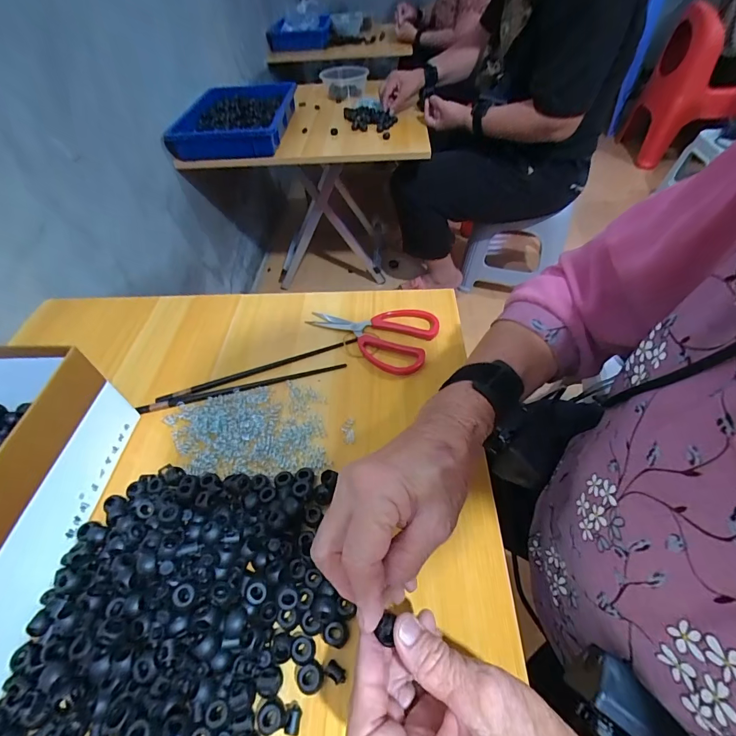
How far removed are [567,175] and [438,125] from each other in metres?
0.356

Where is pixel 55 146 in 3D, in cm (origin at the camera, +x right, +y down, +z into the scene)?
(-49.6, -35.2, 59.9)

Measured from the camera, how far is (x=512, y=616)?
27.9 cm

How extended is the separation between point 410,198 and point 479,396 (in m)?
0.887

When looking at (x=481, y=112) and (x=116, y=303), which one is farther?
(x=481, y=112)

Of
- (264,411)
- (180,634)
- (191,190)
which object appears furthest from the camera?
(191,190)

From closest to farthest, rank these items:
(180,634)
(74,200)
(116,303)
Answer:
(180,634) → (116,303) → (74,200)

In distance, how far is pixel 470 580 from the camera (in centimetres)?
29.6

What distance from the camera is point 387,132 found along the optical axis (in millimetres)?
916

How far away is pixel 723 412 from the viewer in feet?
0.621

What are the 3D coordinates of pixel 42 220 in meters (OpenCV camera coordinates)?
(-0.477, -0.216, 0.553)

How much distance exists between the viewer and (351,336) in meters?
0.473

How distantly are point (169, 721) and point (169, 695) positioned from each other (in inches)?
0.52

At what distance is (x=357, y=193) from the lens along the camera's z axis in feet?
4.477

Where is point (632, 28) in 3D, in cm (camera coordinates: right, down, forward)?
(49.6, -63.7, 70.8)

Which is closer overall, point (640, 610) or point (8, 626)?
point (640, 610)

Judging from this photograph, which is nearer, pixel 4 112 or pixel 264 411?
pixel 264 411

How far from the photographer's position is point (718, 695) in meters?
0.184

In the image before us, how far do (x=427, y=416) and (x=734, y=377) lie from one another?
0.168m

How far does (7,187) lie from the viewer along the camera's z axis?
1.625ft

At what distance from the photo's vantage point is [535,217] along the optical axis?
102.5cm

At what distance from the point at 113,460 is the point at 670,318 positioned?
1.575 ft

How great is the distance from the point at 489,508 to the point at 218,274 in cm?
104.9
